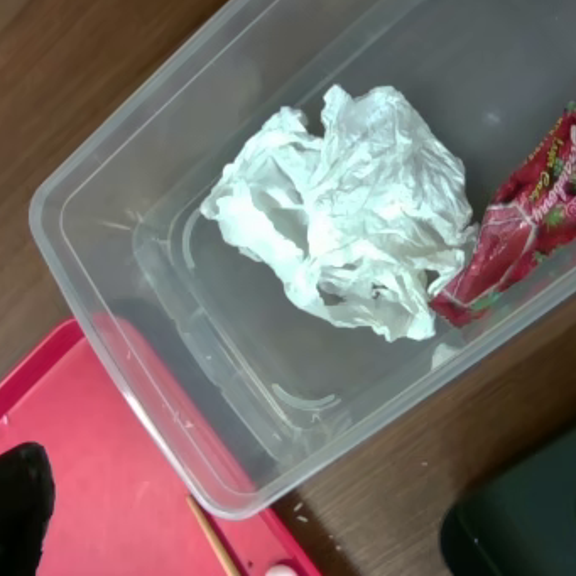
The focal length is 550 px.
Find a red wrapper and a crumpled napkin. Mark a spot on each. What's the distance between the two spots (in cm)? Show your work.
Red wrapper: pixel (548, 205), depth ≈ 28.7 cm
Crumpled napkin: pixel (345, 213), depth ≈ 29.1 cm
Gap in the image plane ≈ 10.6 cm
Depth gap = 29.1 - 28.7 = 0.4 cm
Distance = sqrt(gap in the image plane^2 + depth gap^2) = sqrt(10.6^2 + 0.4^2) = 10.6 cm
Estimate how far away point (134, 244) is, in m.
0.354
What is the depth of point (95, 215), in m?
0.300
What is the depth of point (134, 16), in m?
0.381
